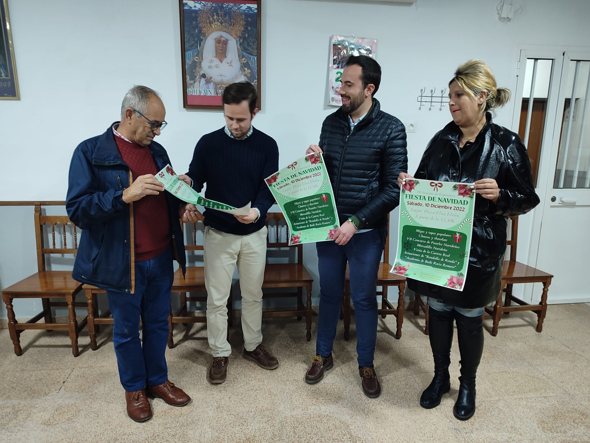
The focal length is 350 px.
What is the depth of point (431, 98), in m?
2.607
